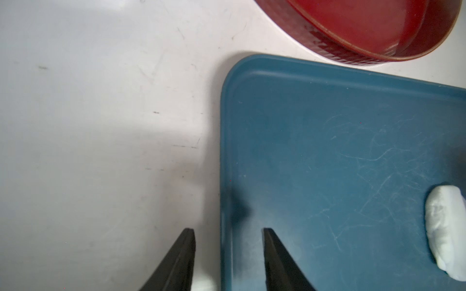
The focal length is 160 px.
Counting only the direction the gripper points, the tray at <340, 142> is ahead of the jaw tips by 5.9 centimeters.
The side-to-side move that centers the gripper on the tray at <340, 142> is 9.3 centimeters to the right.
To line the gripper up with the tray at <340, 142> in its own frame, it must move 2.6 centimeters up.
